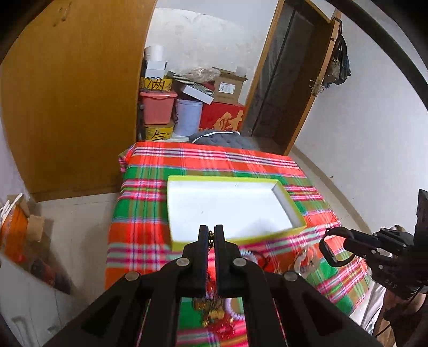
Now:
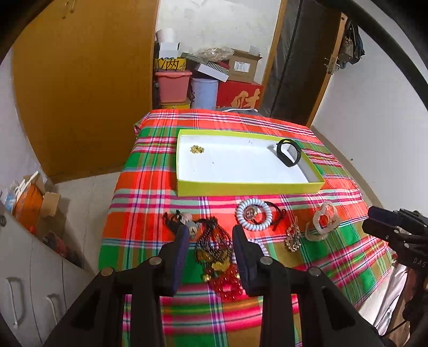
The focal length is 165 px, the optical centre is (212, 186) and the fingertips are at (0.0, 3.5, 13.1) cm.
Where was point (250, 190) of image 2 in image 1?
[238, 242]
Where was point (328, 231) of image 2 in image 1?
[308, 273]
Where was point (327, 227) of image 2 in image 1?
[307, 271]
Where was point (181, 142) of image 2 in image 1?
[170, 190]
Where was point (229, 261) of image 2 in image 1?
[223, 310]
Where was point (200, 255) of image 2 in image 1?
[197, 305]
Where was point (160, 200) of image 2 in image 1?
[156, 255]
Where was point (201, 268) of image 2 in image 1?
[199, 316]
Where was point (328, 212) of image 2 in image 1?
[308, 254]
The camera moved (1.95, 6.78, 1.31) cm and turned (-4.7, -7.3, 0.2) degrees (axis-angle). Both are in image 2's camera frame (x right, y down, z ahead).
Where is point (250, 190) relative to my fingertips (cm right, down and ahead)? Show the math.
Match in image 1: (238, 242)
Lens distortion: too large to triangulate
Estimated depth ≈ 25.2 cm
Right of the camera ≈ 6.0 cm
Down from the camera ≈ 0.6 cm
From the fingertips = (right, down, depth) − fingertips = (6.0, 0.6, 25.2) − (0.0, 3.5, 13.1) = (6.0, -2.9, 12.1) cm
Between the fingers? no
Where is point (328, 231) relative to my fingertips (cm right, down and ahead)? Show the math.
Match in image 1: (308, 273)
Lens distortion: too large to triangulate
Estimated depth ≈ 19.5 cm
Right of the camera ≈ 17.4 cm
Down from the camera ≈ 6.8 cm
From the fingertips = (right, down, depth) − fingertips = (17.4, 6.8, 19.5) − (0.0, 3.5, 13.1) = (17.4, 3.3, 6.4) cm
Between the fingers? no
